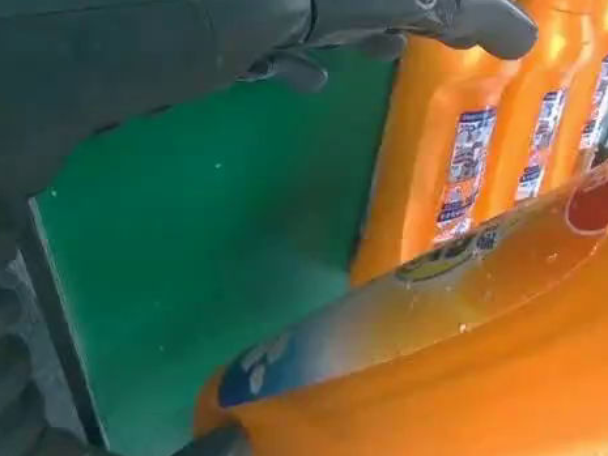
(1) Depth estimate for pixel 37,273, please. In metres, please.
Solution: 0.262
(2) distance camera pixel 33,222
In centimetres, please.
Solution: 24.4
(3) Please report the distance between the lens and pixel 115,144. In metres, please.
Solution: 0.252
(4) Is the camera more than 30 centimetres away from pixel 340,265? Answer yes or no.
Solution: yes
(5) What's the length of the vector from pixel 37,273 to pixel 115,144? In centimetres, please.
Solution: 6.5
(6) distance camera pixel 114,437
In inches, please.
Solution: 13.6
